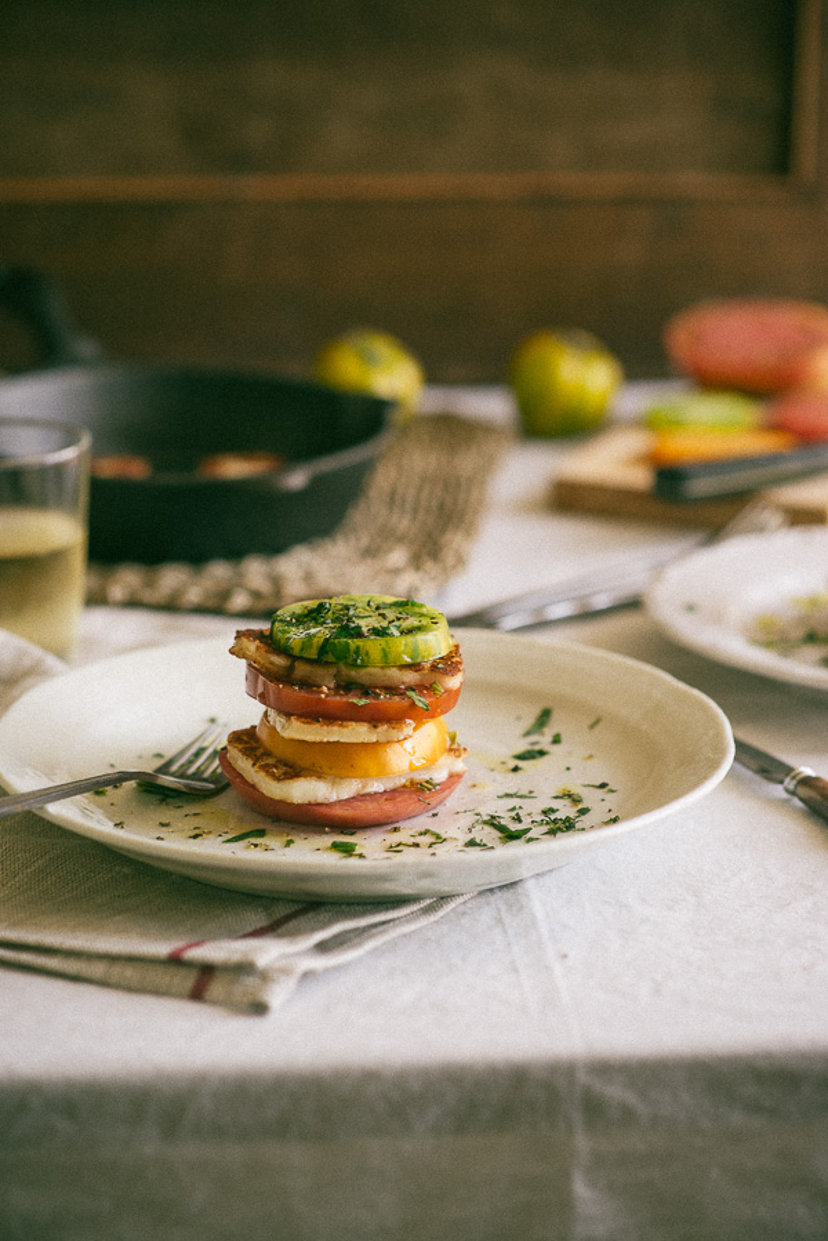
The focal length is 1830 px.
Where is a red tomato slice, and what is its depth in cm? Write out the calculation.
Pixel: (345, 808)
Endpoints: (235, 788), (445, 799)
Span in the image = sqrt((445 - 235)^2 + (799 - 788)^2) = 210 px
True span ≈ 7.0 cm
Distance = focal length * true span / span in the image = 1830 * 7.0 / 210 = 61.0 cm
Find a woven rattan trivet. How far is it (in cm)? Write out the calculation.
Pixel: (360, 551)
Endpoints: (87, 601), (501, 456)
Span in the image = sqrt((501 - 87)^2 + (601 - 456)^2) = 439 px
True span ≈ 24.9 cm
Distance = focal length * true span / span in the image = 1830 * 24.9 / 439 = 103.8 cm
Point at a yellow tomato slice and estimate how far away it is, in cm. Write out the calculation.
Pixel: (359, 751)
Endpoints: (265, 748), (445, 751)
Span in the image = sqrt((445 - 265)^2 + (751 - 748)^2) = 180 px
True span ≈ 6.0 cm
Distance = focal length * true span / span in the image = 1830 * 6.0 / 180 = 61.0 cm
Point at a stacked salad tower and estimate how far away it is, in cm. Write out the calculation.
Pixel: (348, 711)
Endpoints: (276, 816), (422, 603)
Span in the image = sqrt((422 - 276)^2 + (816 - 603)^2) = 258 px
True span ≈ 8.7 cm
Distance = focal length * true span / span in the image = 1830 * 8.7 / 258 = 61.7 cm
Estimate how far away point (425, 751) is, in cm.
63.0
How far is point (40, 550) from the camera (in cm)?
80.8
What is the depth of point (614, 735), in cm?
68.5
